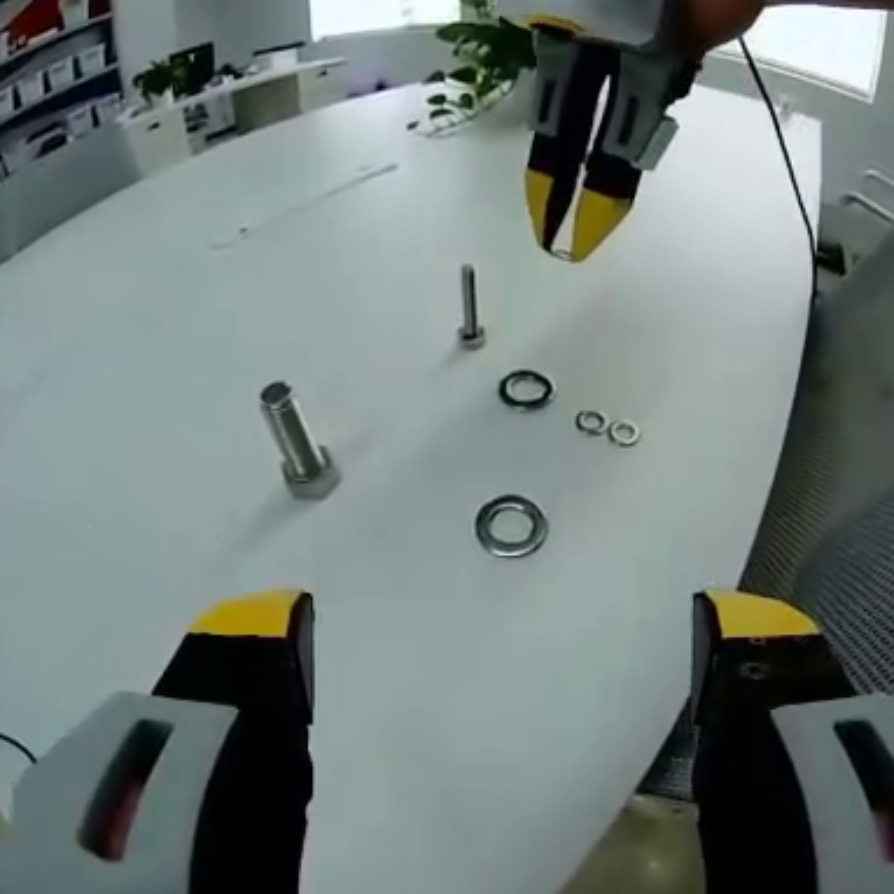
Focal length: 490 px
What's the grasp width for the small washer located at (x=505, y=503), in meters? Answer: approx. 0.037 m
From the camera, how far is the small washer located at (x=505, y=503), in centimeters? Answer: approx. 25.4 cm
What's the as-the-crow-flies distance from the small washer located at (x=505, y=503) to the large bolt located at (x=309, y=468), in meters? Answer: approx. 0.105 m
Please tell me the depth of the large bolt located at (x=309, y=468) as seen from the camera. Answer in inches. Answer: approx. 9.8 in
